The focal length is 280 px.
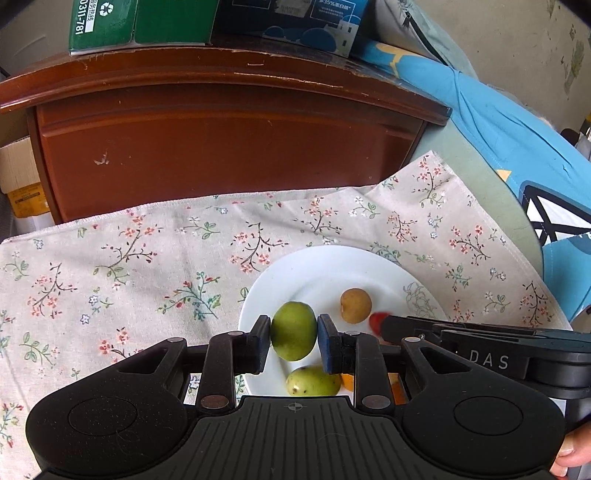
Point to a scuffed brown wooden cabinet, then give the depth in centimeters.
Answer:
(221, 147), 24.2 centimeters

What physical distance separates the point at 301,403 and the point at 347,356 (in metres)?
0.046

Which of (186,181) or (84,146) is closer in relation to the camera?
(84,146)

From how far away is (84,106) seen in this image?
0.147 metres

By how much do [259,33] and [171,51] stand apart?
1.012 ft

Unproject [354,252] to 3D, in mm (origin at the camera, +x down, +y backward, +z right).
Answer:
(-2, -276, 59)

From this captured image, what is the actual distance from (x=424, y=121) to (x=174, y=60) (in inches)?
12.38

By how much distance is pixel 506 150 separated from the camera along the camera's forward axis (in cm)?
23.8

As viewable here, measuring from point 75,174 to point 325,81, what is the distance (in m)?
0.244

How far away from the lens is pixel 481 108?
0.830 feet

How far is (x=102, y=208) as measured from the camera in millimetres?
226

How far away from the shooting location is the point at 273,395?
0.166 metres

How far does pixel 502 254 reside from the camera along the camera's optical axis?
258 millimetres

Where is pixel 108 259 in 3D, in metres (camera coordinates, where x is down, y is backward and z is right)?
(0.004, -0.208, -0.170)

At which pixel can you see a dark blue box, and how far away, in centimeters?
[295, 22], 33.3 centimeters

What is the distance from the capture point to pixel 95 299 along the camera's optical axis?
0.597ft

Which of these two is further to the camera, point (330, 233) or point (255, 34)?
point (255, 34)

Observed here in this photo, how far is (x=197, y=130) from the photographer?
21.7 cm
